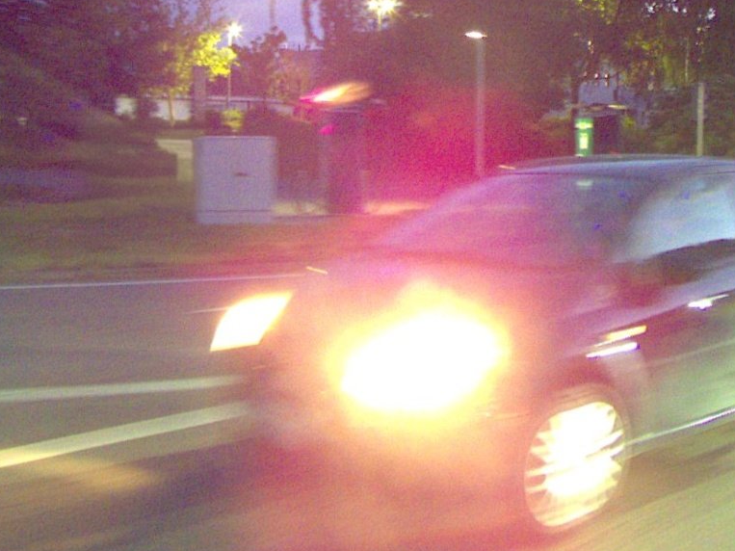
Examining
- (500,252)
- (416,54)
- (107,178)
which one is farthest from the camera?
(416,54)

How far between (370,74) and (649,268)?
3313 centimetres

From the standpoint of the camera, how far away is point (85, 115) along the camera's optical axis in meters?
36.8

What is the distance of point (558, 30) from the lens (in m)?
39.2

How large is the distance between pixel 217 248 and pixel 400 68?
2452cm

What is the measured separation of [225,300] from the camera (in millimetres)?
9774

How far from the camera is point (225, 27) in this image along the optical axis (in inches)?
2930

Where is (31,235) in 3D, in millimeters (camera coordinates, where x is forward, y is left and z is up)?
(15434, 5476, 626)

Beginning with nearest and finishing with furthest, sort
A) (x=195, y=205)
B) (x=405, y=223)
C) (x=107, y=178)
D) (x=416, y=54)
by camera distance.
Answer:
(x=405, y=223) → (x=195, y=205) → (x=107, y=178) → (x=416, y=54)

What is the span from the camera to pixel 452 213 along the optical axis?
4877mm

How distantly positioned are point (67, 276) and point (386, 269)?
25.8 ft

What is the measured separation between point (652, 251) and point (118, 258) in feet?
28.1

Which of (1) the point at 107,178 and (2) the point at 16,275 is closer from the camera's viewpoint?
(2) the point at 16,275

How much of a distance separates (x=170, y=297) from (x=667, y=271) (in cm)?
669

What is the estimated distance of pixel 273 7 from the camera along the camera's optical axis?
121ft

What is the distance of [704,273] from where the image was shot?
4.19 meters

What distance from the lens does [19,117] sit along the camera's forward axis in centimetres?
3893

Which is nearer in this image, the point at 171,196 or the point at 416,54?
the point at 171,196

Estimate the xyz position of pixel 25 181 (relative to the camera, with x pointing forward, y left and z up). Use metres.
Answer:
(31.13, 11.31, 2.96)

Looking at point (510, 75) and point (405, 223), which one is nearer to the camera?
point (405, 223)

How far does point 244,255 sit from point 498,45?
28510 millimetres

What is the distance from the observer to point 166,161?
2355 cm

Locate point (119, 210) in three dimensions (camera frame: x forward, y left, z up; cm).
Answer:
(1945, 510, 128)
